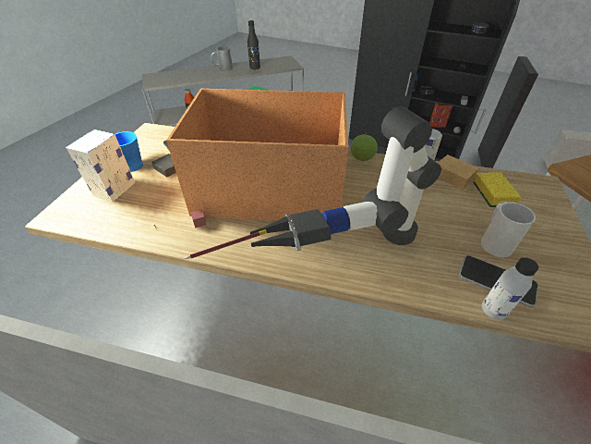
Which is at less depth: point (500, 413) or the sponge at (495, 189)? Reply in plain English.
Going with the sponge at (495, 189).
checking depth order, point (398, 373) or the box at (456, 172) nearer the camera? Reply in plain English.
That's the box at (456, 172).
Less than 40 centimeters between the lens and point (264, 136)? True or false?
false
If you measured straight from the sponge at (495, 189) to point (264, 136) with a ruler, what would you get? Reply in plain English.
Somewhere around 63.8 centimeters.
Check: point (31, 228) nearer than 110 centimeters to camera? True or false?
true
